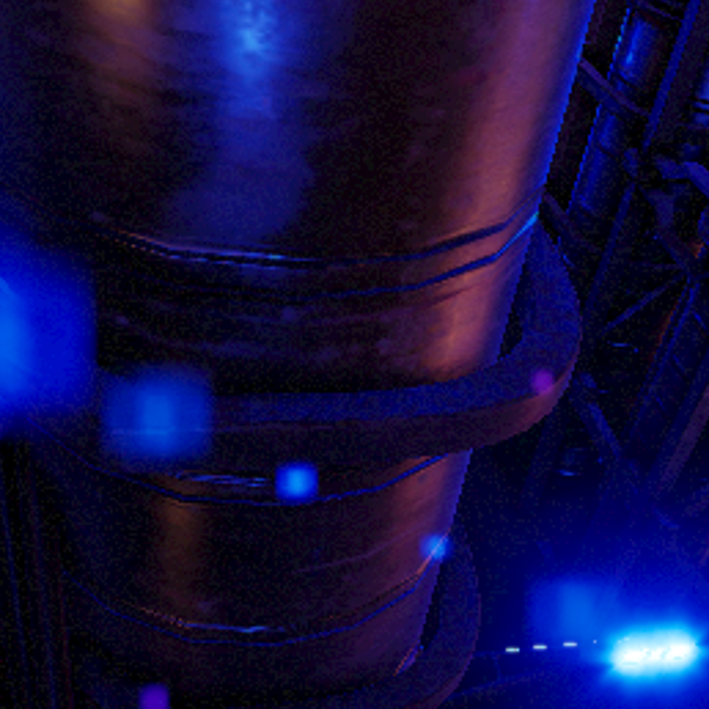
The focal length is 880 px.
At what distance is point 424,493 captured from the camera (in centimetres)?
292

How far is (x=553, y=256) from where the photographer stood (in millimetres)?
3092

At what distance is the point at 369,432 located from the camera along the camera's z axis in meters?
2.29

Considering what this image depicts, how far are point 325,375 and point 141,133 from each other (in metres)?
0.73

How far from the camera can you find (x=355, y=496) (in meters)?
2.68

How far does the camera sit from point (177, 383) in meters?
2.33

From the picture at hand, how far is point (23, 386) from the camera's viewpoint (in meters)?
2.30

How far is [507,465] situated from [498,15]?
1072 cm

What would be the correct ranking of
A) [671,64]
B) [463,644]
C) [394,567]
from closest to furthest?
1. [394,567]
2. [463,644]
3. [671,64]

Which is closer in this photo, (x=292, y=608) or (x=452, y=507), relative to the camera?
(x=292, y=608)

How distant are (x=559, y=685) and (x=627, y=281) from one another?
4.65 metres

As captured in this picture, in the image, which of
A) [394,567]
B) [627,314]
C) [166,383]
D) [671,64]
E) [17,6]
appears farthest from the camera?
[627,314]

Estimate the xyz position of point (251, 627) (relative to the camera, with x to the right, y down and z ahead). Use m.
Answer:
(-0.36, 0.96, 2.94)

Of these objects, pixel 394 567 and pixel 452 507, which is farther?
pixel 452 507

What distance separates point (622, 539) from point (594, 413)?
147 centimetres

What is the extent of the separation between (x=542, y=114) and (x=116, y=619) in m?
2.16

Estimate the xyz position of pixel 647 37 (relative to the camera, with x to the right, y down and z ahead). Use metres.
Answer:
(2.88, -2.97, 9.28)

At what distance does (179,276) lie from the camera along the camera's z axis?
7.06 feet

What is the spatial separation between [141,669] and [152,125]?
2.11 metres

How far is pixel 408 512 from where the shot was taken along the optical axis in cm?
291

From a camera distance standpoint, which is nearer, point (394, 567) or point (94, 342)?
point (94, 342)

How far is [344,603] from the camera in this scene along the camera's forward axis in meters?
3.00

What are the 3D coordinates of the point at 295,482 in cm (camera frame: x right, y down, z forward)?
(-17, 39, 255)
